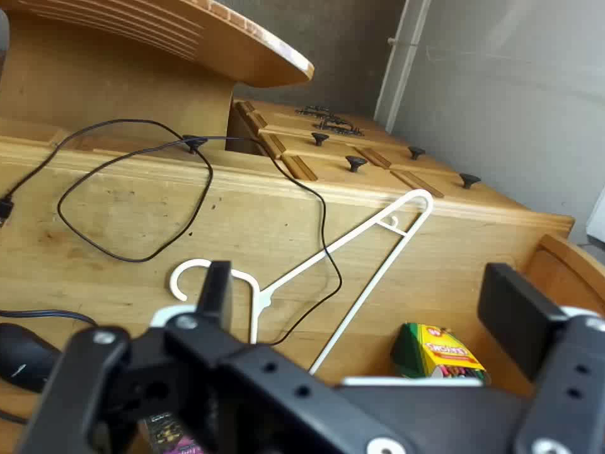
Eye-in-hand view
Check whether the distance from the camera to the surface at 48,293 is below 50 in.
yes
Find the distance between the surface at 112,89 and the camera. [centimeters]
about 56.9 cm
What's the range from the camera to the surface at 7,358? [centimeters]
about 47.3 cm
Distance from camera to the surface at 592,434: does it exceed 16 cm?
no
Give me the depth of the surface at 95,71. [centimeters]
about 55.8 cm
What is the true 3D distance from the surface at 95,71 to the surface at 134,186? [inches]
about 7.4 in
